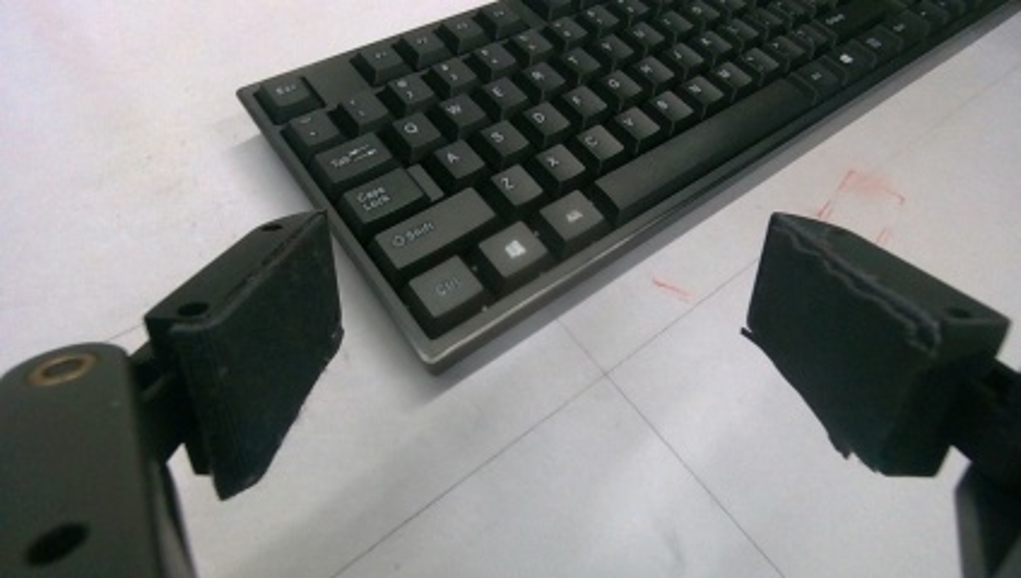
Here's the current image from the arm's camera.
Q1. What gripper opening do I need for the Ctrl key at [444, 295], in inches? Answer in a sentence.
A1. For the Ctrl key at [444, 295], the width is 0.8 in.

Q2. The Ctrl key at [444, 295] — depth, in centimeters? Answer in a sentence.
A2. The distance from the camera to the Ctrl key at [444, 295] is 14.7 cm.

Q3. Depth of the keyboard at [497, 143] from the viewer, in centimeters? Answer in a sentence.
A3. The keyboard at [497, 143] is at a depth of 17.8 cm.

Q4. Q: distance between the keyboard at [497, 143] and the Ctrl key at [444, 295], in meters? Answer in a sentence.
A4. Measured point to point, the keyboard at [497, 143] and the Ctrl key at [444, 295] are 0.062 m apart.

